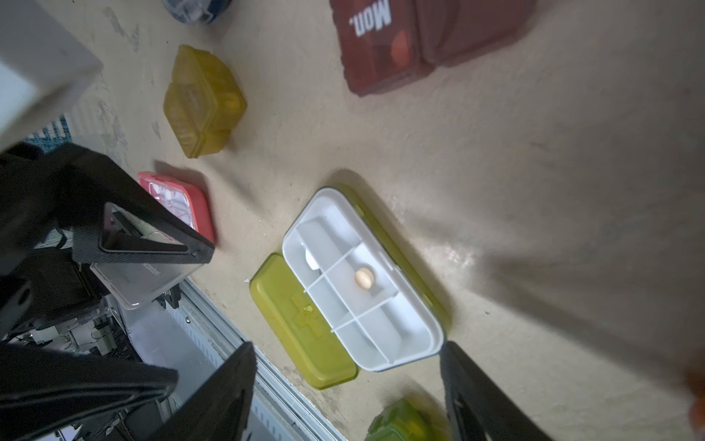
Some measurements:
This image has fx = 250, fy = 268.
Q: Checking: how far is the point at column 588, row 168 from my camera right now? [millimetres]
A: It's roughly 80 millimetres from the lens.
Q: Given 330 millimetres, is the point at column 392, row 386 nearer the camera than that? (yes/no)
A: yes
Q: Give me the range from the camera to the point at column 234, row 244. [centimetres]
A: Close to 22.9 centimetres.
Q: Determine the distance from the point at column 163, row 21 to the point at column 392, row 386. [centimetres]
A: Estimated: 29.7 centimetres.
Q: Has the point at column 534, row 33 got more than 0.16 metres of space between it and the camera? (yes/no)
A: no
